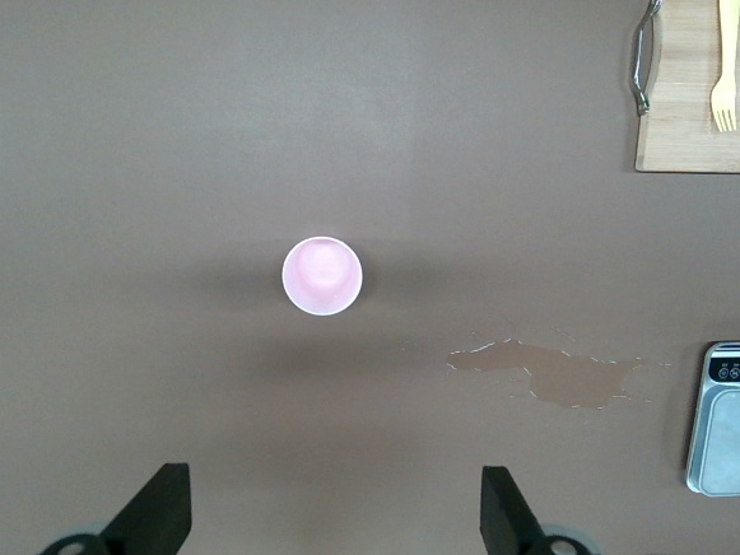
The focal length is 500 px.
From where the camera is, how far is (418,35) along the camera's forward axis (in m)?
0.511

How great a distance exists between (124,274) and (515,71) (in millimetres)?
474

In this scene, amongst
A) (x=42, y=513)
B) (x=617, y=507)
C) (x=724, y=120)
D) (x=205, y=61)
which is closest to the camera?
(x=205, y=61)

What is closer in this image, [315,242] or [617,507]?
[315,242]

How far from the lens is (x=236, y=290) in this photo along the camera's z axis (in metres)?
0.551

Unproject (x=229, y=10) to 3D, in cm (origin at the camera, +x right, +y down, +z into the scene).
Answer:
(-13.9, -26.5, 49.4)

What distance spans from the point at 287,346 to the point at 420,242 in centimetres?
19.4

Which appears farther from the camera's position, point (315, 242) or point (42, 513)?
point (42, 513)

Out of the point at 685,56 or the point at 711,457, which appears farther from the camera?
the point at 711,457

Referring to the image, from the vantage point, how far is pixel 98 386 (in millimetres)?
562

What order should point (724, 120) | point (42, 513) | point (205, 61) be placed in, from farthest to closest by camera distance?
point (42, 513), point (724, 120), point (205, 61)

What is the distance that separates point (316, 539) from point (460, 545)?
7.45 inches

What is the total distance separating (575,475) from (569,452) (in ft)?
0.115

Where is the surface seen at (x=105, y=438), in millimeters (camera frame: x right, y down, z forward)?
(-314, 191, 575)

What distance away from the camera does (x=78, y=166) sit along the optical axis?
0.513 m

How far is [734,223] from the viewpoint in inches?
22.62

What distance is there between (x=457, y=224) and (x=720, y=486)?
474 millimetres

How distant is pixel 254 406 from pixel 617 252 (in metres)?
0.462

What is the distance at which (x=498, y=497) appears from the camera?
0.128 meters

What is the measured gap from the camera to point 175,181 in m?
0.523

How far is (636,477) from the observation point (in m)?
0.635

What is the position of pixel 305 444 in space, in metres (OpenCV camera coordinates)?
(-0.079, 0.204, 0.594)

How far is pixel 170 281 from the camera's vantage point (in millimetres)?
544
